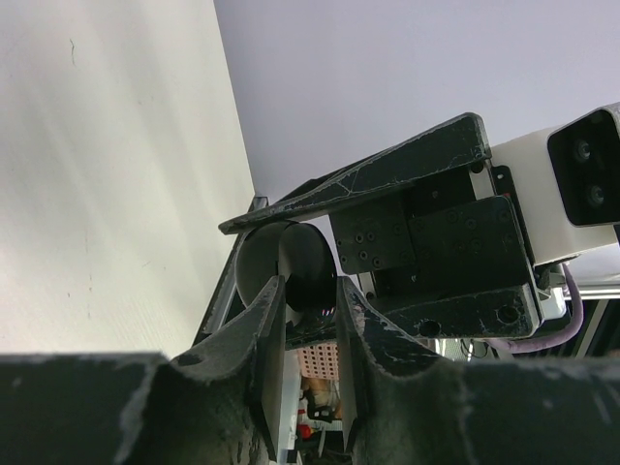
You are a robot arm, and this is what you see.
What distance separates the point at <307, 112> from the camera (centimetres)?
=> 70.9
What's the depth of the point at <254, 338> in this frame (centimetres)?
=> 8.6
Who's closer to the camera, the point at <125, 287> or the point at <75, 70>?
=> point at <75, 70>
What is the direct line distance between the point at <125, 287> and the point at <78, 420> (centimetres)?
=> 31.6
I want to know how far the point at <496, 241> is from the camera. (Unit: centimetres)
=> 17.1
